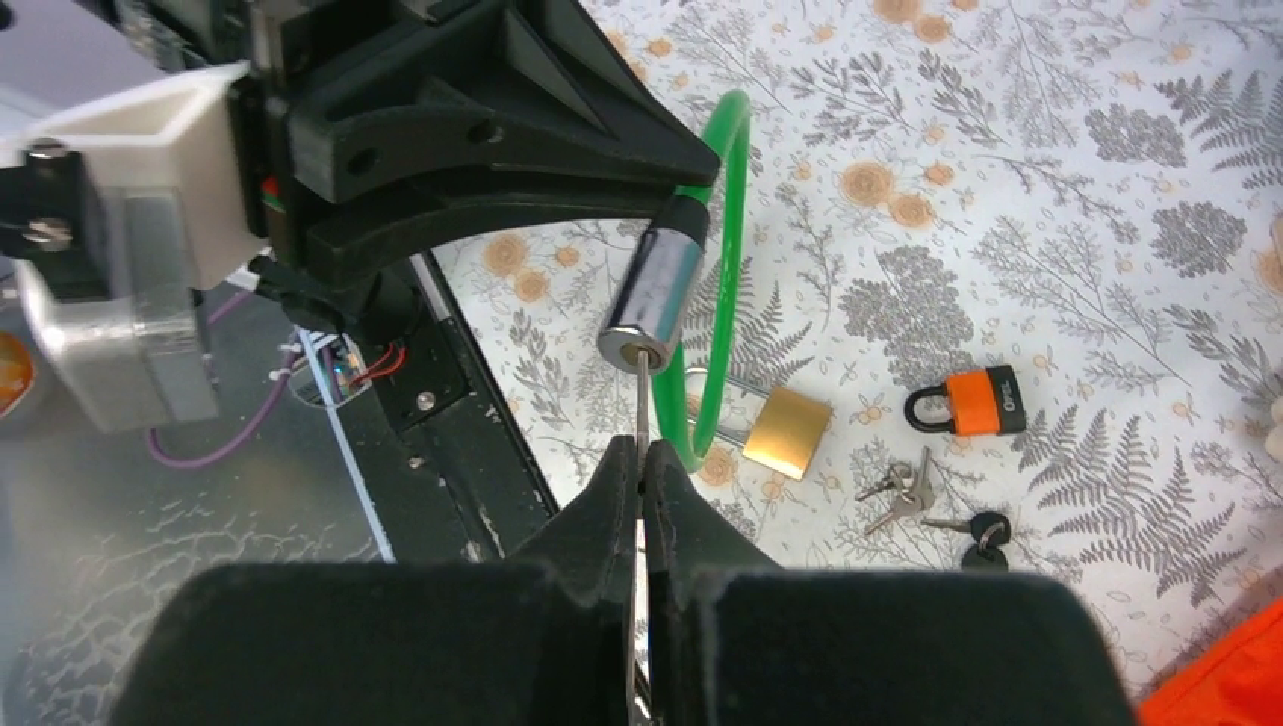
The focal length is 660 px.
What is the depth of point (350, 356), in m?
0.56
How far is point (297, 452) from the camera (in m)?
0.54
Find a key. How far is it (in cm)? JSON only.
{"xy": [991, 522], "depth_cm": 42.3}
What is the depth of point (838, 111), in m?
0.54
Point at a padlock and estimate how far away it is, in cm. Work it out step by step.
Pixel: (781, 442)
Edges: (754, 460), (783, 387)
Size in pixels = √((783 − 754)² + (460 − 387)²) = 79 px
Real size ≈ 5.6 cm
Distance from the camera = focal length × real size / size in pixels = 660 × 5.6 / 79 = 46.8 cm
